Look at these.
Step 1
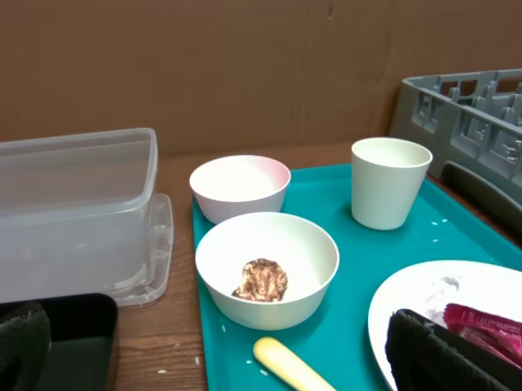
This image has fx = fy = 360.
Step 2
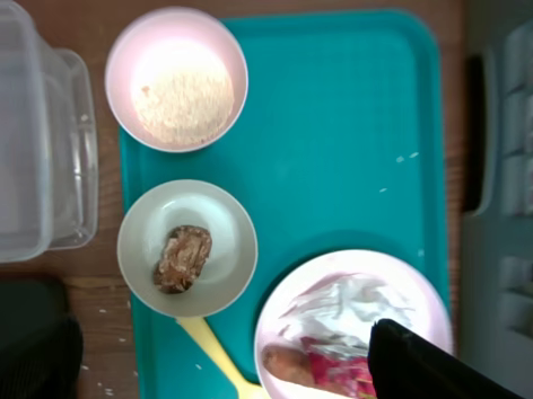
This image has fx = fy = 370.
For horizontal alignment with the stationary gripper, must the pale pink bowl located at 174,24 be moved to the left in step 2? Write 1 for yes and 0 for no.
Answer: 0
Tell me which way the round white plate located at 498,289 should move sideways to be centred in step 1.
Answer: Left.
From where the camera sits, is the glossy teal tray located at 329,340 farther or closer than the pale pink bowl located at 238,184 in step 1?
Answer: Closer.
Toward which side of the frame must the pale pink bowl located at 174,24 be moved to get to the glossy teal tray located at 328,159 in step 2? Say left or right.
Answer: Right.
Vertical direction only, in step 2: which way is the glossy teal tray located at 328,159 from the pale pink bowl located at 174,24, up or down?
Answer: Down.
